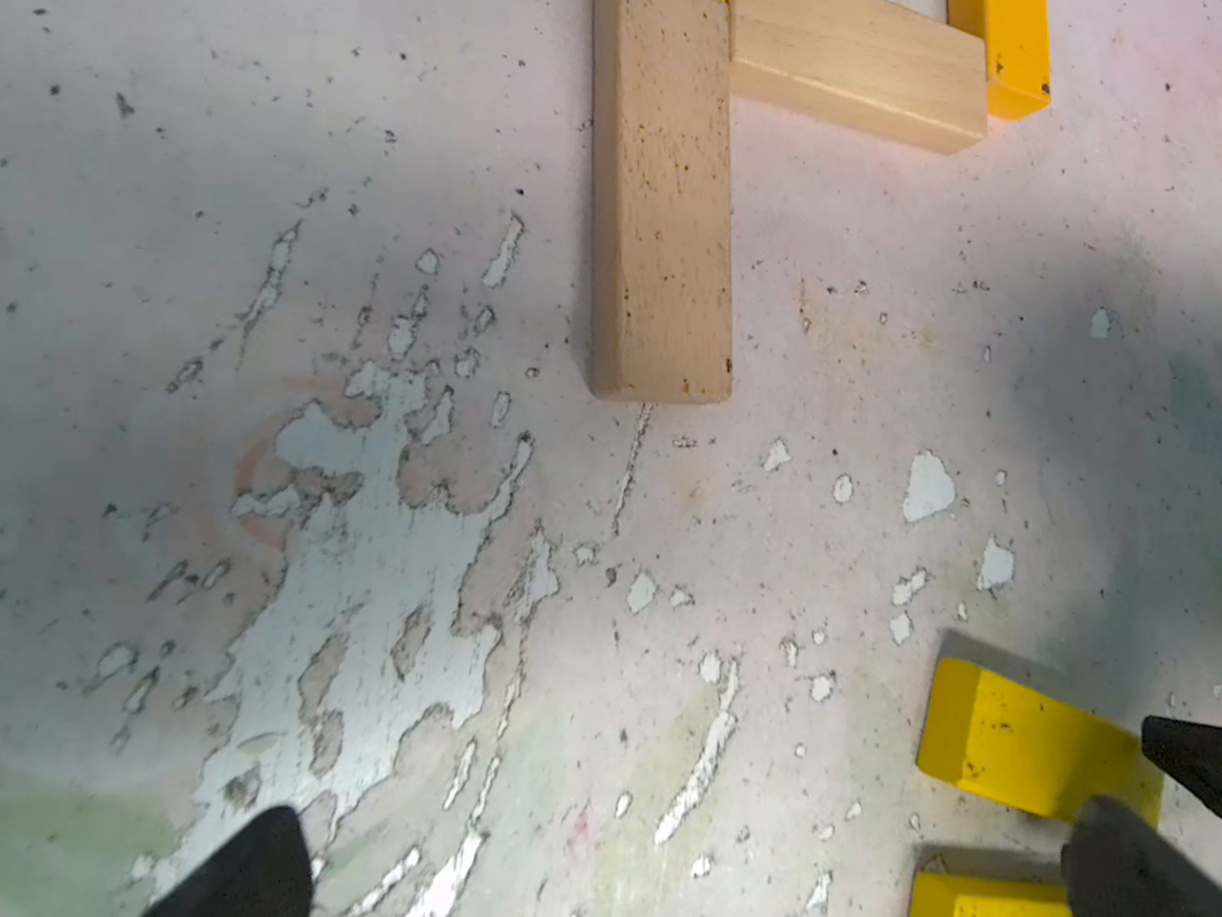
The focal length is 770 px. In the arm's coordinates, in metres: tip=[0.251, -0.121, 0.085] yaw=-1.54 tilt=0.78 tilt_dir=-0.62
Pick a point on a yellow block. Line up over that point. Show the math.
Yellow block: pixel (1008, 743)
Spot straight below the gripper: (504, 680)
Offset right in the image: about 0.132 m
Offset up in the image: about -0.029 m
Image right, in the arm's axes = (cos(yaw), sin(yaw)) = (cos(-1.54), sin(-1.54)) = (0.031, -1.000)
Image up, in the arm's axes = (-sin(yaw), cos(yaw)) = (1.000, 0.031)
Move = offset right * image right + offset up * image up = 0.132 * (0.031, -1.000) + (-0.029) * (1.000, 0.031) = (-0.025, -0.133) m
Goal = tip + move = (0.251, -0.121) + (-0.025, -0.133) = (0.226, -0.254) m
Distance to move = sqrt((-0.025)^2 + (-0.133)^2) = 0.135 m
Lined up to begin with (within 0.02 m)? 0.135 >= 0.02, so no
